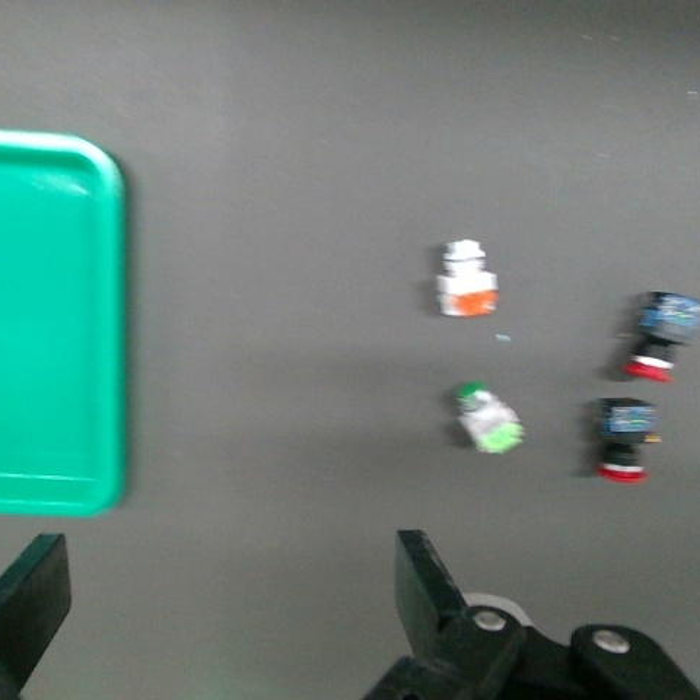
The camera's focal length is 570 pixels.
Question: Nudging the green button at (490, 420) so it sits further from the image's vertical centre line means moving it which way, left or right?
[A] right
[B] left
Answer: A

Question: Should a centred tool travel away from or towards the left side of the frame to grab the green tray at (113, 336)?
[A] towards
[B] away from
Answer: A

